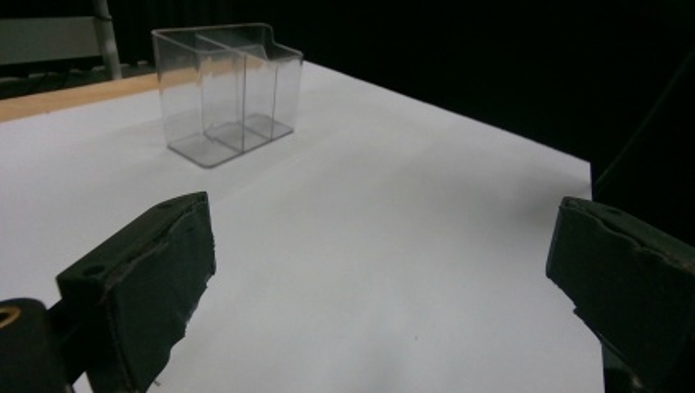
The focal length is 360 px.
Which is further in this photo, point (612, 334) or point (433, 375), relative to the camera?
point (433, 375)

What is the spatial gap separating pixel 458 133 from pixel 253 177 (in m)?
0.304

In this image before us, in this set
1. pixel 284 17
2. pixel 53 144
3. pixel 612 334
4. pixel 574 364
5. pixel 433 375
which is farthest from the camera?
pixel 284 17

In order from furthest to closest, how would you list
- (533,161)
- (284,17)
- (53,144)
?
(284,17) → (533,161) → (53,144)

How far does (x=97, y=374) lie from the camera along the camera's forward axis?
0.058 metres

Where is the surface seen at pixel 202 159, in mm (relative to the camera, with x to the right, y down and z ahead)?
(-128, -33, 314)

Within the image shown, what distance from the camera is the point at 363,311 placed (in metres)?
0.221

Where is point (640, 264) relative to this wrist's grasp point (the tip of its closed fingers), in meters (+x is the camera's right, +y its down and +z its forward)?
(0.046, 0.005, -0.047)

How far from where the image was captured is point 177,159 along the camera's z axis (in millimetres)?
321

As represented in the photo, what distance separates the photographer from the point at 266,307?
0.211m

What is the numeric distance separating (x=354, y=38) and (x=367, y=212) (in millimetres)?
848

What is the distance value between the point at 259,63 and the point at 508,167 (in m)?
0.310

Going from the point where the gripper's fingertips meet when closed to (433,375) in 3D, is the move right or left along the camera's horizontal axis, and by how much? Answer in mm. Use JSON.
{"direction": "right", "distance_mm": 38}

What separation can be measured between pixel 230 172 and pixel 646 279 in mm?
302

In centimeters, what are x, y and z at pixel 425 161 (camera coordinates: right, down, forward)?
(8.9, -4.1, 40.6)

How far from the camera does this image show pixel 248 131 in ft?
1.113

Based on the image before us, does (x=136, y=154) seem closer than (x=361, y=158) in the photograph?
Yes

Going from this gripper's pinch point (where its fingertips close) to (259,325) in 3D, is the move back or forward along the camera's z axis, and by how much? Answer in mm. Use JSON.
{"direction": "forward", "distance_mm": 87}

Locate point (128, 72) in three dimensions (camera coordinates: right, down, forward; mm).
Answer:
(-1259, -715, 2032)

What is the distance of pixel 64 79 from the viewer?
1.784 m

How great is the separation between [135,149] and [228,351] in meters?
0.225

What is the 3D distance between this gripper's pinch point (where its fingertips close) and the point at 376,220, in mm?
188

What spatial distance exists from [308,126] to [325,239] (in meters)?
0.197

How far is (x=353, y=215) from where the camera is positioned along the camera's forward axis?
0.300 metres

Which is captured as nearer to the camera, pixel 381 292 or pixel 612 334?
pixel 612 334

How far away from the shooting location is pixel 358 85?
22.98 inches

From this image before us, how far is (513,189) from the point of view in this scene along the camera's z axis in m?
0.391
